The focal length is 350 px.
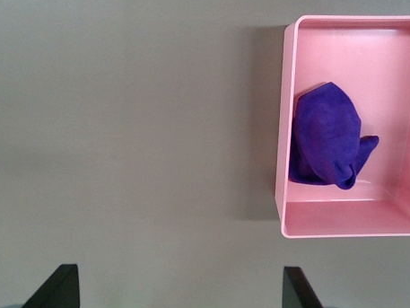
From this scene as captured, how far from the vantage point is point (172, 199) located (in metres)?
0.620

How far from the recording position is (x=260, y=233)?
0.646 metres

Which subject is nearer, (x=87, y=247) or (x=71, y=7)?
(x=71, y=7)

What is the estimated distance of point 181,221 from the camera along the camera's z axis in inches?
25.03

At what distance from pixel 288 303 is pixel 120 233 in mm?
545

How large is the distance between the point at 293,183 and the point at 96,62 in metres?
0.385

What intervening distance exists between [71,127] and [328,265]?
1.762 ft

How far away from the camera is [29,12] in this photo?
51.2cm

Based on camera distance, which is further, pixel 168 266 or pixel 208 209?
pixel 168 266

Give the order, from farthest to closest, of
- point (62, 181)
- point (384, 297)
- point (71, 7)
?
point (384, 297), point (62, 181), point (71, 7)

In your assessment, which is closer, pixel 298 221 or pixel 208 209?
pixel 298 221

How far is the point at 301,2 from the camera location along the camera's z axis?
1.679 ft

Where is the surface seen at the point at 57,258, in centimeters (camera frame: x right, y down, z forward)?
(-27.9, 19.9, 66.1)

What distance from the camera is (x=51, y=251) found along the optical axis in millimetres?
655

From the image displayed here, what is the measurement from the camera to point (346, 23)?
19.18 inches

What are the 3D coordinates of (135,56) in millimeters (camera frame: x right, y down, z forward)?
(-107, -151, 535)

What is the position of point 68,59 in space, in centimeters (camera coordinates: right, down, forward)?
(-21.3, -14.6, 53.6)

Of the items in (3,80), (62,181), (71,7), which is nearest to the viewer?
(71,7)

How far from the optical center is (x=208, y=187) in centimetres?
61.4

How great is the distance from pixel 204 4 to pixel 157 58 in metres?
0.108

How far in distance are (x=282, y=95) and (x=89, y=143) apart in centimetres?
32.7

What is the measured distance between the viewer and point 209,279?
2.231ft

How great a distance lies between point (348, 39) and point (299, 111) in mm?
132
